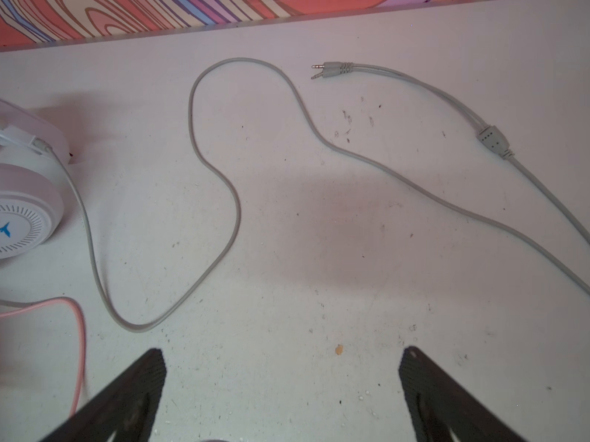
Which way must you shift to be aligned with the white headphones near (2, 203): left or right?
left
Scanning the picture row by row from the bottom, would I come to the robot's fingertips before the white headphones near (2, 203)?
yes
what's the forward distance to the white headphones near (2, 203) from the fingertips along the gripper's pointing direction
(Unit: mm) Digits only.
144
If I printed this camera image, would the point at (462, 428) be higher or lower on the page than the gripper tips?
lower
